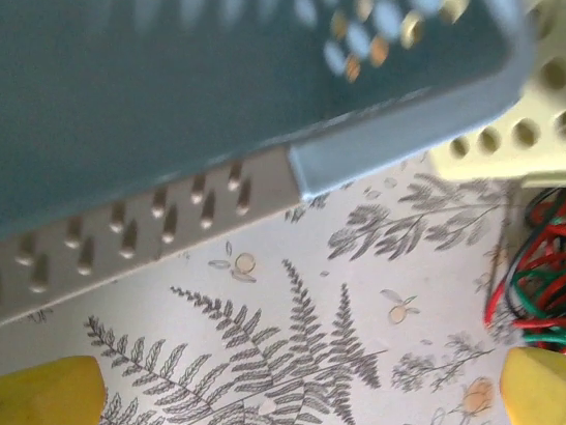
lens-to-spot at (48,210) distance ... 5 inches
the blue basket located at (217,80) depth ... 6 inches
shallower of the spot at (470,213) and the spot at (305,372) ... The spot at (305,372)
camera-to-spot at (257,285) distance ... 6 inches
straight-line distance the blue basket located at (217,80) to the spot at (86,295) ... 3 inches
